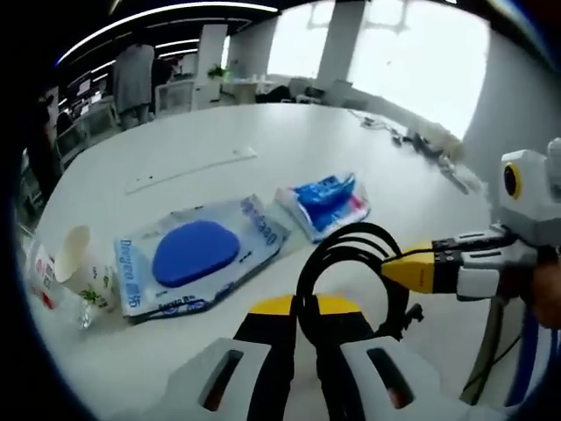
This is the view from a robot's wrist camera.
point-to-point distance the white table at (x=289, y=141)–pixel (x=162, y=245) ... 16 inches
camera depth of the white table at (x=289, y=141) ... 19 inches
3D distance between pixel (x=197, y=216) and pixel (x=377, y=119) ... 55 inches
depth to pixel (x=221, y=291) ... 6 inches
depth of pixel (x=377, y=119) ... 46 inches
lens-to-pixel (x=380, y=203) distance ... 13 inches
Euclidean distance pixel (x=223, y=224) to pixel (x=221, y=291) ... 4 inches
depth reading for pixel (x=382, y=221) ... 12 inches
